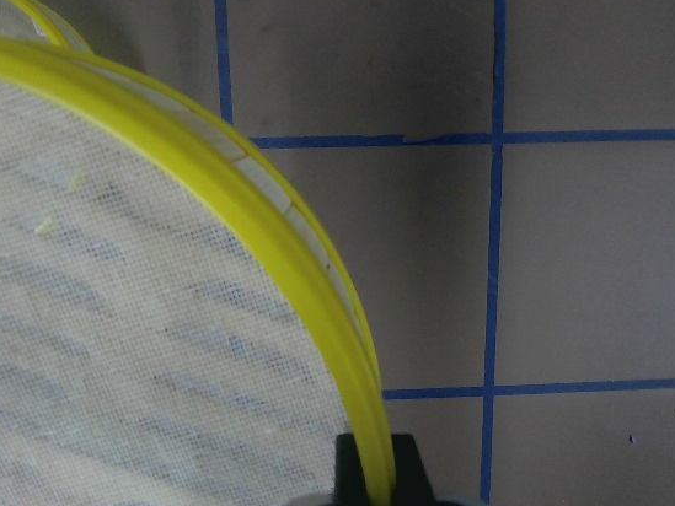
The surface at (x=194, y=31) and the surface at (x=611, y=491) differ in depth, and the closer of them is the surface at (x=194, y=31).
Seen from the camera, the surface at (x=488, y=194) lies at a depth of 509 mm.
From the camera's viewpoint, the closer of the surface at (x=487, y=177) and the surface at (x=341, y=483) is the surface at (x=341, y=483).
The distance separating the surface at (x=197, y=388) and the surface at (x=611, y=491) is roughly 561 mm.
The Euclidean distance from the surface at (x=487, y=177) to the surface at (x=488, y=194) measures 15 mm.
The surface at (x=502, y=222) is farther from the camera than the surface at (x=197, y=388) by 364 mm.
The straight-line distance between the surface at (x=341, y=483) and the surface at (x=194, y=31) is 436 mm.
